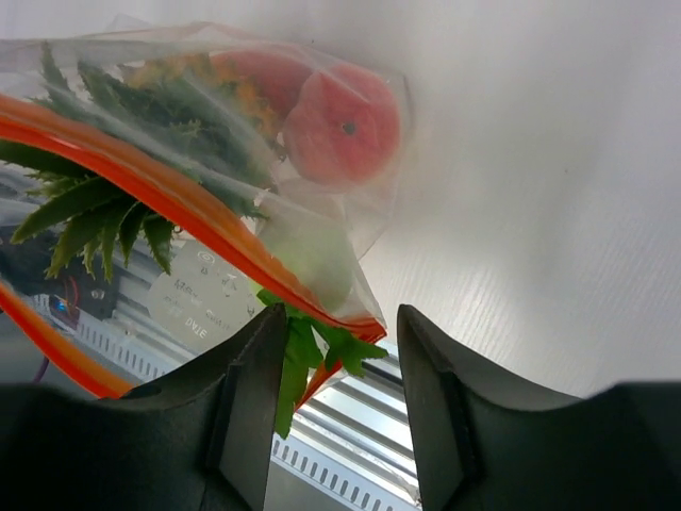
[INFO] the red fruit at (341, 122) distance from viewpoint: 12.4 inches
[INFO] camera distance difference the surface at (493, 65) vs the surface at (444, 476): 8.0 inches
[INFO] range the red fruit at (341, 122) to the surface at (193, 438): 11.3 inches
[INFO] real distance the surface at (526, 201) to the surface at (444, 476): 9.9 inches
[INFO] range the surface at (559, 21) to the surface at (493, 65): 1.8 inches
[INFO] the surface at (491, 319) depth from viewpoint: 12.5 inches
